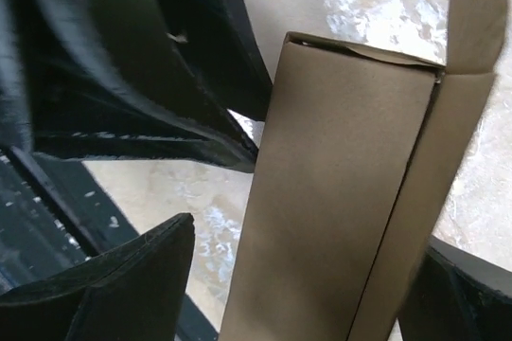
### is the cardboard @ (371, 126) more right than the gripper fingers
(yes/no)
Yes.

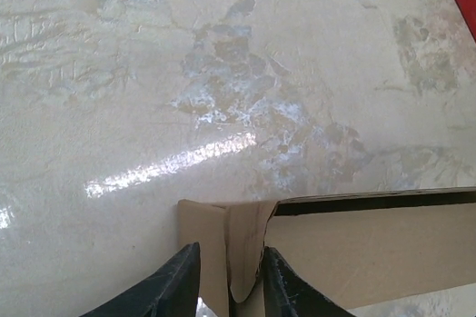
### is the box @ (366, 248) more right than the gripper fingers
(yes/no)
Yes.

